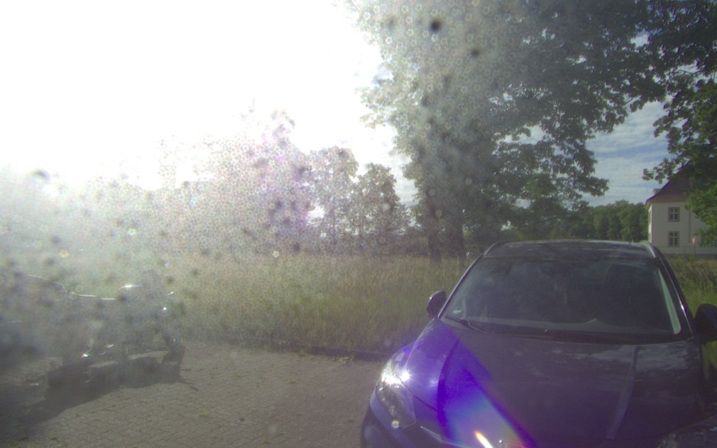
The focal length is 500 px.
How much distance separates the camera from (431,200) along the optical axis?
22228 millimetres

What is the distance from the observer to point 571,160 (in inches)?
1067

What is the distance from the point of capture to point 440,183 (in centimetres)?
2208

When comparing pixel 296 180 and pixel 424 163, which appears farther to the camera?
pixel 296 180

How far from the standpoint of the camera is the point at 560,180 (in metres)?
28.2

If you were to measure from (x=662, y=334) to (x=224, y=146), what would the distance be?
59.5 m

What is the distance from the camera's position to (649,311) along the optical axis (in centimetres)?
387

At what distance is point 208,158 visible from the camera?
240 ft

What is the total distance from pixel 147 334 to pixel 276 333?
75.4 inches

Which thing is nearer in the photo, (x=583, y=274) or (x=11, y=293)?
(x=583, y=274)

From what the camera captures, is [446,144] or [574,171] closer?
[446,144]

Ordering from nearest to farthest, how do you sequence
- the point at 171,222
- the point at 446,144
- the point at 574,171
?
the point at 446,144 < the point at 574,171 < the point at 171,222

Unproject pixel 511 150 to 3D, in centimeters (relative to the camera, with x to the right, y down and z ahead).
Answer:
(846, -387, 2815)

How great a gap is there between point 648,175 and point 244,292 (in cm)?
4582

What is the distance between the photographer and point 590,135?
96.6ft

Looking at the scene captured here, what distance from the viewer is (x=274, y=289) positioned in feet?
28.0

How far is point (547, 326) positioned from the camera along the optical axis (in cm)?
396

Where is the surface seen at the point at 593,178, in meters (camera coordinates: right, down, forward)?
(12.13, -2.24, 26.22)

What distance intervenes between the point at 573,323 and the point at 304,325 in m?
4.34

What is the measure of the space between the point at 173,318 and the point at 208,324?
944 millimetres

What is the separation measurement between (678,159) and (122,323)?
2087 inches

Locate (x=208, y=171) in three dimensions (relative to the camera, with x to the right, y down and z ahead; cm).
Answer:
(-2117, -704, 6996)

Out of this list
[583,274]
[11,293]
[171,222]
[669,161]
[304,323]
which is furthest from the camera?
[171,222]
